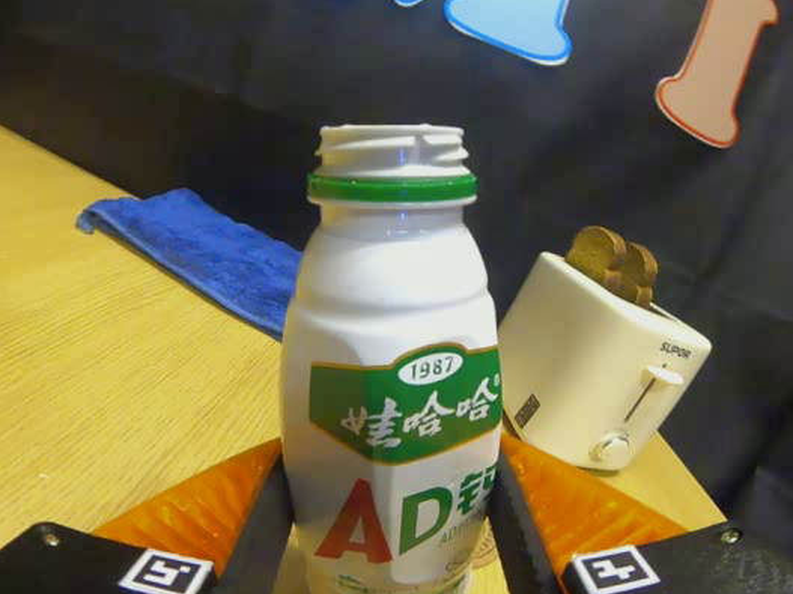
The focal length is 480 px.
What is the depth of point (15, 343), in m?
0.210
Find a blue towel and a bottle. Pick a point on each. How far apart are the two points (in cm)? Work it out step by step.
Blue towel: at (233, 265), depth ~ 42.9 cm
Bottle: at (393, 381), depth ~ 7.9 cm
Gap in the image plane ~ 14.3 cm
Depth gap = 42.9 - 7.9 = 35.0 cm
Distance = sqrt(gap in the image plane**2 + depth gap**2) = sqrt(14.3**2 + 35.0**2) = 37.8 cm
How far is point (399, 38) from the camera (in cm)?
43.0
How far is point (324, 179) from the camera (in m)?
0.091
